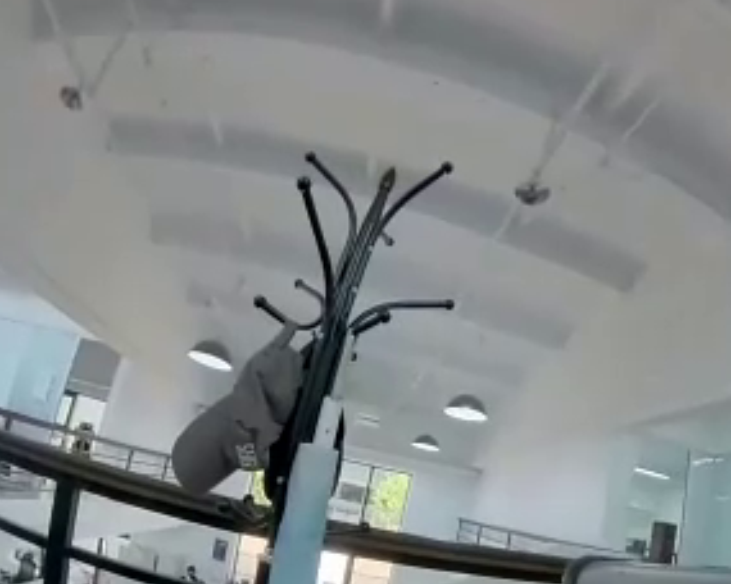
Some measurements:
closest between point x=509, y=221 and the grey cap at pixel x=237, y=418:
The grey cap at pixel x=237, y=418
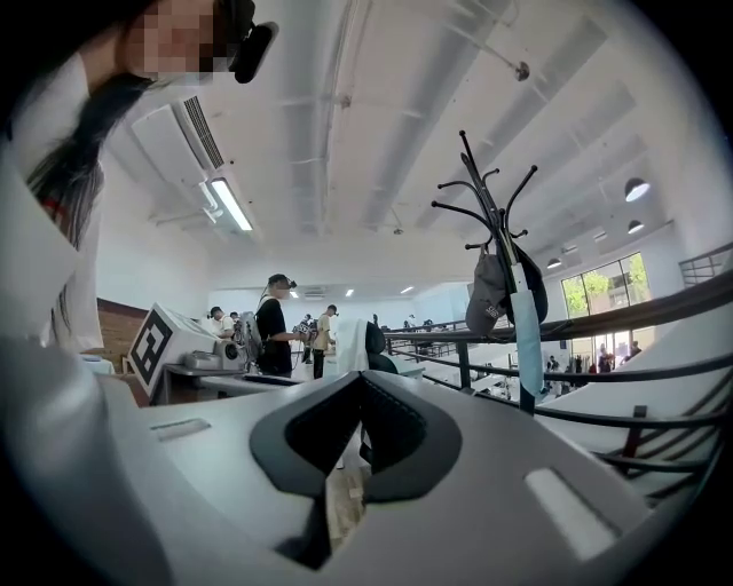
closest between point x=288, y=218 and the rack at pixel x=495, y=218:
The rack at pixel x=495, y=218
